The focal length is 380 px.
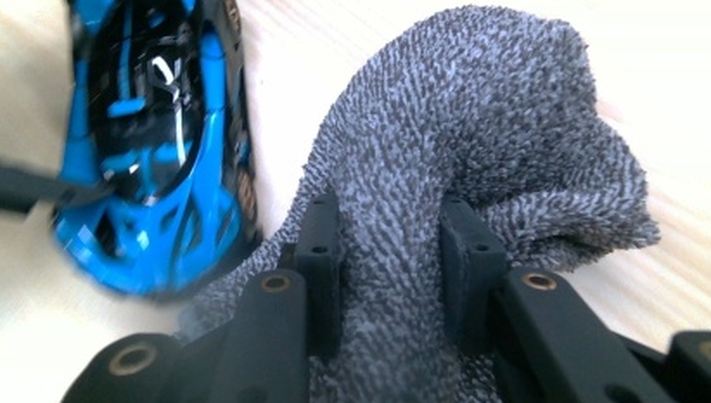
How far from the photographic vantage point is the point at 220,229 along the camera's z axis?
0.421 ft

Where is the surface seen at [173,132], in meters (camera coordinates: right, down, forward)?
(-0.065, -0.025, 0.132)

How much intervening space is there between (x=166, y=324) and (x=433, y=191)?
11.2cm

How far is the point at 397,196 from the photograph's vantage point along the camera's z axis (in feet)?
0.27

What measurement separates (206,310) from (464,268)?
0.07 metres

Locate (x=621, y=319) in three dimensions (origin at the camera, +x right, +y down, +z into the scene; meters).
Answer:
(0.090, 0.040, 0.127)

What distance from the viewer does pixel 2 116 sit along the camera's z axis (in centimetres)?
17.1

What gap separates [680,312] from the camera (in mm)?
127

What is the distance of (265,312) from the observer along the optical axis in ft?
0.20

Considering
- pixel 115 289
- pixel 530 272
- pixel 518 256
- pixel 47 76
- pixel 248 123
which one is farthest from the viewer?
pixel 47 76

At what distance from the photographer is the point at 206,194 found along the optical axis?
0.417 ft

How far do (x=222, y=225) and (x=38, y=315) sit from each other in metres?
0.09

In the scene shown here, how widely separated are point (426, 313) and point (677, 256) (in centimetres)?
11.3

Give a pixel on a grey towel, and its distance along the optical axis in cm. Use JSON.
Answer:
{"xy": [469, 132], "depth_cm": 8.6}

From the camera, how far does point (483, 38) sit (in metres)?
0.09

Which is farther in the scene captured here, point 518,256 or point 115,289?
point 115,289

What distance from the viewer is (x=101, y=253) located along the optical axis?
4.99 inches

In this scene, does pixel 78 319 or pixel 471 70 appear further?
pixel 78 319
